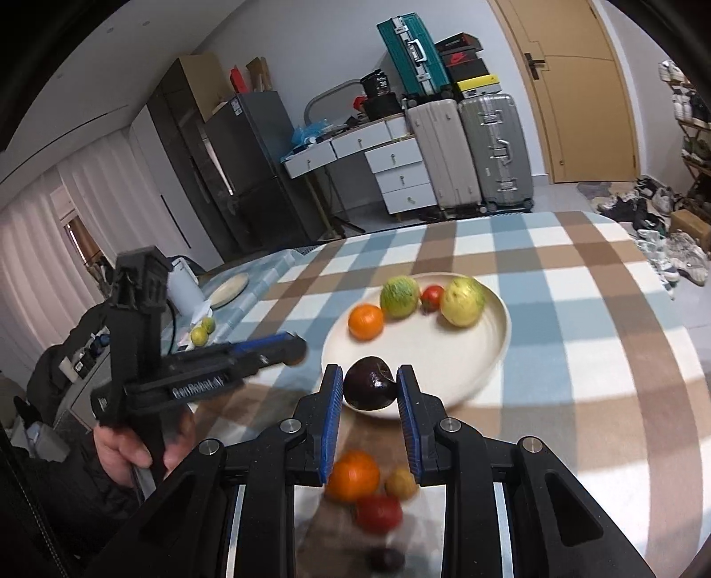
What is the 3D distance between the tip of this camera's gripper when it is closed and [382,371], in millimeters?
8

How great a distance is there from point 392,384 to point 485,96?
1.723 meters

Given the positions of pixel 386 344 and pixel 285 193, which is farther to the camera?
pixel 285 193

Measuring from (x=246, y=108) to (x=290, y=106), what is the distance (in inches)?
19.62

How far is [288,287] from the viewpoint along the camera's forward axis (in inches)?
21.42

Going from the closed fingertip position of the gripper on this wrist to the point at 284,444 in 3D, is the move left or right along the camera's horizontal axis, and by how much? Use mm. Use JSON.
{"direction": "left", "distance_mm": 26}

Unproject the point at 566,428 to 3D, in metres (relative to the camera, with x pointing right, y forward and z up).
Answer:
(0.153, 0.155, -0.093)

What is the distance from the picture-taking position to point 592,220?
0.345 metres

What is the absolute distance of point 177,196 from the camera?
2.377 meters

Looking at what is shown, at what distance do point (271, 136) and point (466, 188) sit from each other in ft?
5.015

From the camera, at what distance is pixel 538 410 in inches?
7.06

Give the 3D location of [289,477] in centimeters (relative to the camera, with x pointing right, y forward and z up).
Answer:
(-2.2, 6.4, -4.7)

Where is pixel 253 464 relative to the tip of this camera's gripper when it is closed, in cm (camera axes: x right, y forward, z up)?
(-3.3, -6.8, -0.6)

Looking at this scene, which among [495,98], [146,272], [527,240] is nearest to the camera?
[146,272]

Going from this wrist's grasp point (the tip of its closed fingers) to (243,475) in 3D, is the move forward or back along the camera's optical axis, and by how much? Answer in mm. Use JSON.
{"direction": "back", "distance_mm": 65}

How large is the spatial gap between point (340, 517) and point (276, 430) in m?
0.156

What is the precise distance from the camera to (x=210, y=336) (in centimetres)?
72.9

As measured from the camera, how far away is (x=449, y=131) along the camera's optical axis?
4.322 feet

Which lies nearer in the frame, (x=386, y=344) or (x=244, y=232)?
(x=386, y=344)

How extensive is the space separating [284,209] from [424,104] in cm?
133.2

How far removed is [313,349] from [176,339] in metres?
0.798

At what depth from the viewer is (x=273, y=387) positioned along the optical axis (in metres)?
0.322

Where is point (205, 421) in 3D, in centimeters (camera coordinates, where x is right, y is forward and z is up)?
(-22.8, 30.9, -15.9)

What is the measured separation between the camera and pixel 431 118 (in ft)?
4.244

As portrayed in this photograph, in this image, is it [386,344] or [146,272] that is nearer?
[146,272]

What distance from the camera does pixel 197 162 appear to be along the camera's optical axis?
2006 mm

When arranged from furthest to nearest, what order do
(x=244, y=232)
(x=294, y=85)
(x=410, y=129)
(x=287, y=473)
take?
(x=244, y=232), (x=294, y=85), (x=410, y=129), (x=287, y=473)
